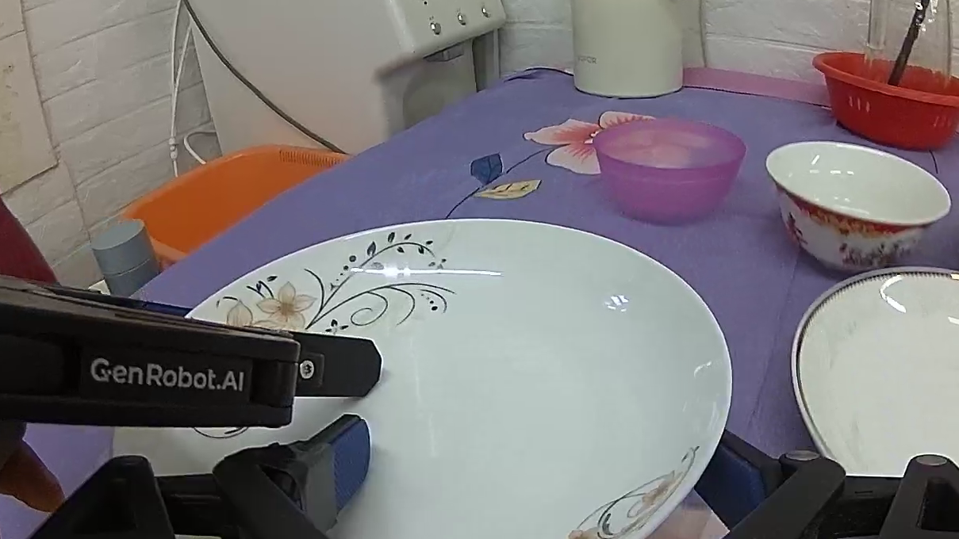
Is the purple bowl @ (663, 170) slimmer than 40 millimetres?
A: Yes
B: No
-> B
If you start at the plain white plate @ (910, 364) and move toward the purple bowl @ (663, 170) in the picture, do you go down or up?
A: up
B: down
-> A
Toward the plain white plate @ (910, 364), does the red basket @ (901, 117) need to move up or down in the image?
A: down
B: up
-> A
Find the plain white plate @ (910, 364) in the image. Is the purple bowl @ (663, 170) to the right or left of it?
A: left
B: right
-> A
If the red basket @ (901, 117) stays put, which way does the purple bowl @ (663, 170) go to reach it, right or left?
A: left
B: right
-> B
